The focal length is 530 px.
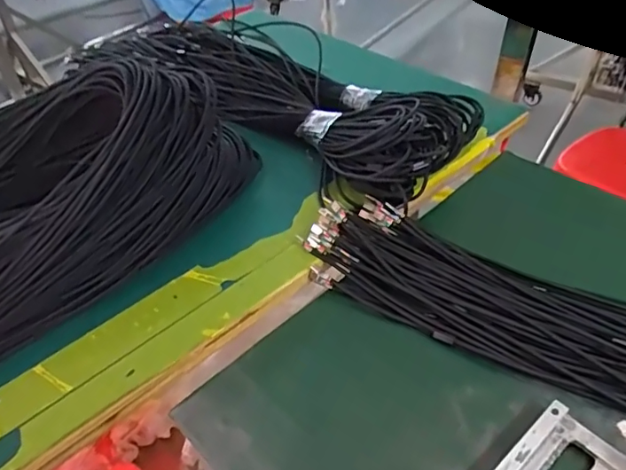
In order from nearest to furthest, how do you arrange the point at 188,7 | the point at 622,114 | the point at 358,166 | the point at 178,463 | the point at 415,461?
the point at 415,461
the point at 358,166
the point at 178,463
the point at 622,114
the point at 188,7

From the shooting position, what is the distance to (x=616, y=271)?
25.27 inches

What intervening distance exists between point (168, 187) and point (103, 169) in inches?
2.47

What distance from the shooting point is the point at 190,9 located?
2.417m

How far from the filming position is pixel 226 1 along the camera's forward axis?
234.0 cm

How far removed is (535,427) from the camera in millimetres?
386

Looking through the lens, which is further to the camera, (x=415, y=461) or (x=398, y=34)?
(x=398, y=34)

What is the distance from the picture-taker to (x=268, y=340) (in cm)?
47.0

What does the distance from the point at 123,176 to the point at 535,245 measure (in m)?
0.454

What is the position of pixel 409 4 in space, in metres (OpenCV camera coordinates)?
(0.438, -1.046, 2.393)

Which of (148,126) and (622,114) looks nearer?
(148,126)

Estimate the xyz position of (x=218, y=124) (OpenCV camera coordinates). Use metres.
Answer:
(-0.103, -0.121, 0.574)

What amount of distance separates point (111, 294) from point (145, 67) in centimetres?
23.2

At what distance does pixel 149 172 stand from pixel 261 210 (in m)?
0.163

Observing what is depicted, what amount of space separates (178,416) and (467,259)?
0.302m

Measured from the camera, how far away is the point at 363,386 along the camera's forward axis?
1.451ft

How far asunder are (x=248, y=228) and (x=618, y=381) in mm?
396

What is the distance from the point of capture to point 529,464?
368 mm

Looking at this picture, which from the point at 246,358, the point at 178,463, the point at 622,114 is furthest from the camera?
the point at 622,114

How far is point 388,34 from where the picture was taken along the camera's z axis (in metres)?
2.420

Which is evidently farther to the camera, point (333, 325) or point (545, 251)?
point (545, 251)

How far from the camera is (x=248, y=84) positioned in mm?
741

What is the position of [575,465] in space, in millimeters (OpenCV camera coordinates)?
(187, 165, 376)
